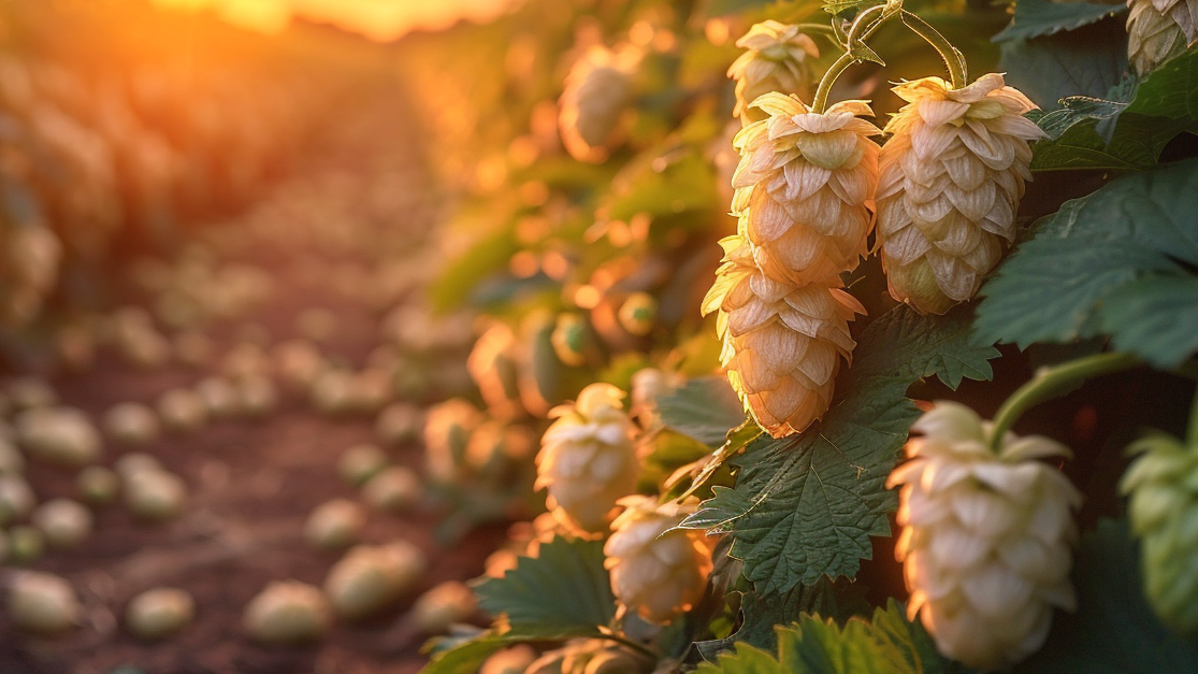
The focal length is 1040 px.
Give an estimate of the overall length of the hop cone at x=982, y=536. In cm, please.
=> 5.0 cm.
Judging by the image, how wide do you think the yellow hop cone at x=950, y=185 is, in cm?
=> 3.1 cm.
Would the hop cone at x=982, y=536 go between two walls 6 cm apart? Yes or no?
=> Yes.
Range to the yellow hop cone at x=950, y=185, in cm?
=> 23.1 cm.
